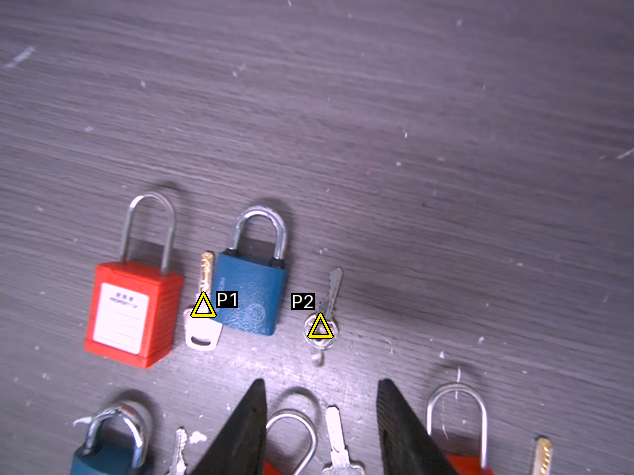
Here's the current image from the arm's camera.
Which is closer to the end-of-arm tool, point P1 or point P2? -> Point P2
